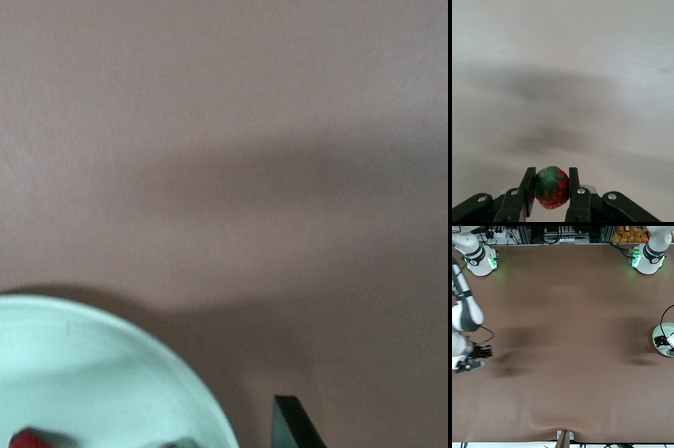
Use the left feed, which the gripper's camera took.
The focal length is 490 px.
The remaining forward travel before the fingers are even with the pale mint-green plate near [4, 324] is 0.06 m.
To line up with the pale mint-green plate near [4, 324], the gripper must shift left.
